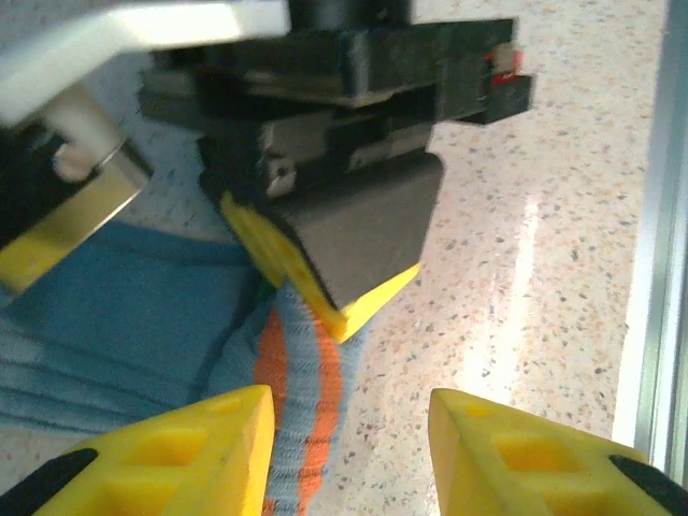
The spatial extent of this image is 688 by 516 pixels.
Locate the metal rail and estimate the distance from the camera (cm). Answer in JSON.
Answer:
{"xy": [661, 269], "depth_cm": 20.2}

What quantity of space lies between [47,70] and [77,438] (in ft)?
0.514

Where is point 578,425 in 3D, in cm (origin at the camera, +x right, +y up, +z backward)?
(10.4, -7.4, -18.4)

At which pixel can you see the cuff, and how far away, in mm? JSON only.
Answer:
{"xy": [301, 376], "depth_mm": 134}

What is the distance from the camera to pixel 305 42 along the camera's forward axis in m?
0.070

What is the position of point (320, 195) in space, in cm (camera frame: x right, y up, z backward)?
(-0.6, 1.6, -10.5)

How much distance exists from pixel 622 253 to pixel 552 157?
0.192 feet

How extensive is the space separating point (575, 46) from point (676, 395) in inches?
7.26

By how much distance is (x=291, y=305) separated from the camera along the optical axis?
13.6 centimetres

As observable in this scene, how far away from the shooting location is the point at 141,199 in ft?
0.616

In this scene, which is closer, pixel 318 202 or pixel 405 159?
pixel 318 202

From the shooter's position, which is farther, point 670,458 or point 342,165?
point 670,458

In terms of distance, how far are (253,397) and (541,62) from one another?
0.229m

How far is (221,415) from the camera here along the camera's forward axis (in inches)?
3.01

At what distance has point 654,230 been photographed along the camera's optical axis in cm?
20.7

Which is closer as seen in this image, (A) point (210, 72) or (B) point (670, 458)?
(A) point (210, 72)

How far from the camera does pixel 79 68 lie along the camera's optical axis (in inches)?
2.50

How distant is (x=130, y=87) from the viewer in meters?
0.199

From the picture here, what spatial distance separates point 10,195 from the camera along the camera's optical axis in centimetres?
6.5
